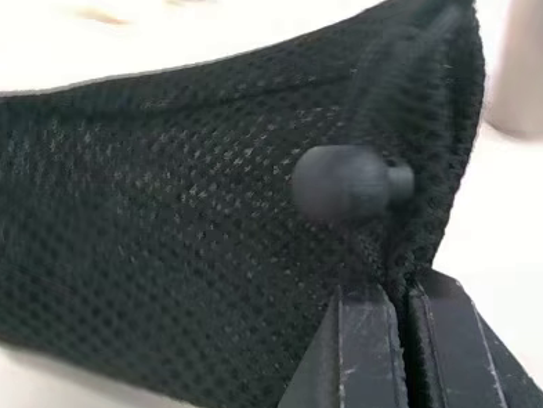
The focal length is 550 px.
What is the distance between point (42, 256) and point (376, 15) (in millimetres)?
90

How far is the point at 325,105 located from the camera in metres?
0.095

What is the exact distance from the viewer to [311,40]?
10.1cm

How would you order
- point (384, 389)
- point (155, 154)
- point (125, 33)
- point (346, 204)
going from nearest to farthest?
point (384, 389) → point (346, 204) → point (155, 154) → point (125, 33)

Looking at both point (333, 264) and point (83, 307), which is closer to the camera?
point (333, 264)

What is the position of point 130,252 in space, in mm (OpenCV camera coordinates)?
(-29, 10, 117)

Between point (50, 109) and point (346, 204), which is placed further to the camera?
point (50, 109)

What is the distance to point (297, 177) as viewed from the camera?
9.1cm

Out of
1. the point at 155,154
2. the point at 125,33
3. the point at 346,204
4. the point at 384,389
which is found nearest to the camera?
the point at 384,389

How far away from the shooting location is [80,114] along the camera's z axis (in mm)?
125

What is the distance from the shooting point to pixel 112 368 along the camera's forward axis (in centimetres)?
12.8

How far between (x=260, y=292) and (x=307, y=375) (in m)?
0.038

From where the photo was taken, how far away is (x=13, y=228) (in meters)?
0.132

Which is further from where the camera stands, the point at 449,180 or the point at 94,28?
the point at 94,28

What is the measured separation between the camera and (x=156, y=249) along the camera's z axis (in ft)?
0.374

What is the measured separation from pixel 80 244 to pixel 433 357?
87mm

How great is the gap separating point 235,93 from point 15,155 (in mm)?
58

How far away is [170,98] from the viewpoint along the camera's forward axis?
0.375 feet

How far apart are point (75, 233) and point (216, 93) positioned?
45mm

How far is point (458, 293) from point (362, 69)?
0.131 feet

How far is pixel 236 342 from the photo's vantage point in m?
0.103

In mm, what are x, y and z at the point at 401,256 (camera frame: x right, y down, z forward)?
(20, 8, 80)

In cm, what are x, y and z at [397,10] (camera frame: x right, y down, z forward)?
(2.1, -3.2, 8.9)
